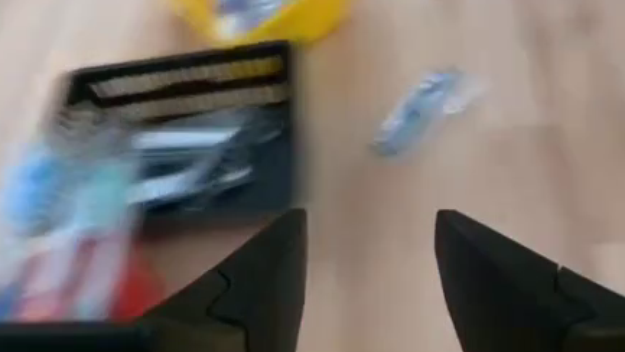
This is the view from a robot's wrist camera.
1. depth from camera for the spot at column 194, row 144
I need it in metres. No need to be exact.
about 0.31 m
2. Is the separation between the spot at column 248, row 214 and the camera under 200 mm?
no
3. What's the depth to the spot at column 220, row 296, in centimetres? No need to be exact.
about 7 cm
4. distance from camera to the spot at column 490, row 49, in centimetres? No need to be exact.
about 31 cm
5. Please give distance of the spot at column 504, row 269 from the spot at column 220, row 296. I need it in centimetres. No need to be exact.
about 4 cm
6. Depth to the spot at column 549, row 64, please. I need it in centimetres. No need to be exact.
about 30 cm
